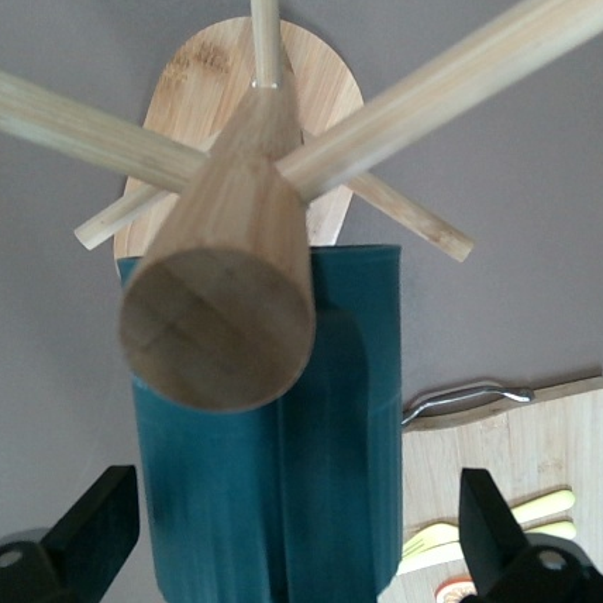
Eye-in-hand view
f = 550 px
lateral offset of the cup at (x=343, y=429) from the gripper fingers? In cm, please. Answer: Just about 1.2 cm right.
